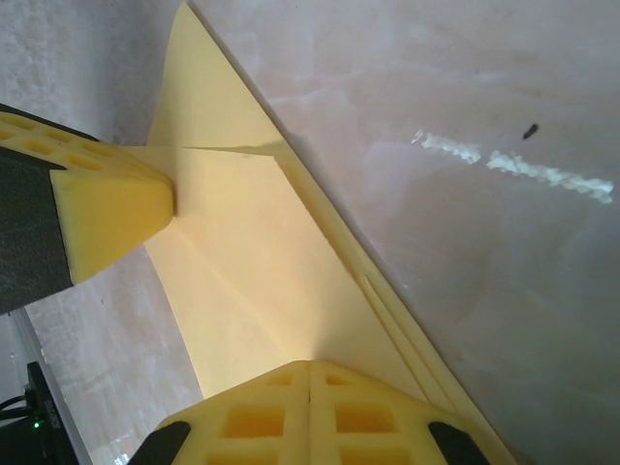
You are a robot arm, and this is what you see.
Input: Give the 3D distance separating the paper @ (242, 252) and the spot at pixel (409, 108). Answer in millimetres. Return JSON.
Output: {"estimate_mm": 62}
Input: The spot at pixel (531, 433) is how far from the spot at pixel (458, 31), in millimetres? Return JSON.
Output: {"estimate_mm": 66}
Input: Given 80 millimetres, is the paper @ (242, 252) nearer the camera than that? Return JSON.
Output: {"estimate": false}
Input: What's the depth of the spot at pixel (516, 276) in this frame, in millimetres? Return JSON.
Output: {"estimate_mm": 60}
